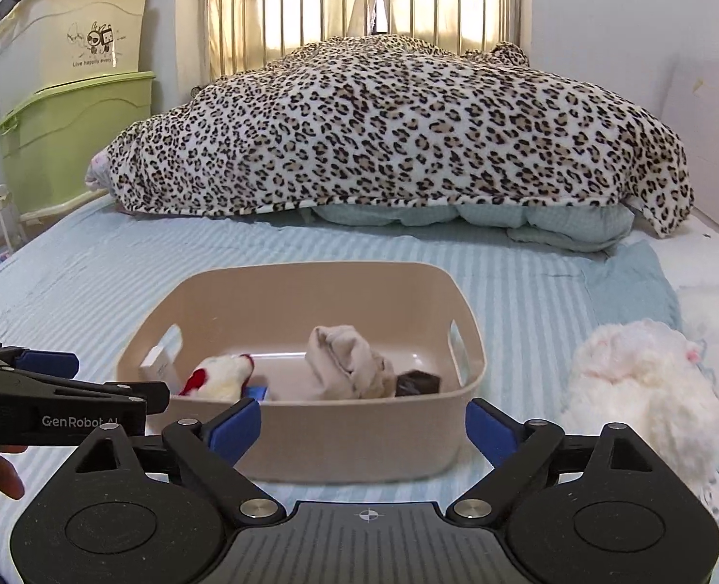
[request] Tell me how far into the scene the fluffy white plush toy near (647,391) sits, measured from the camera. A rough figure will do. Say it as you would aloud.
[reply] Nine inches
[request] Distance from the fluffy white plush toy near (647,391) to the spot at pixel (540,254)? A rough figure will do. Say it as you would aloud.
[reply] Eighteen inches
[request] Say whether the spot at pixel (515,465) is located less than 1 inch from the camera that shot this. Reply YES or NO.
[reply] NO
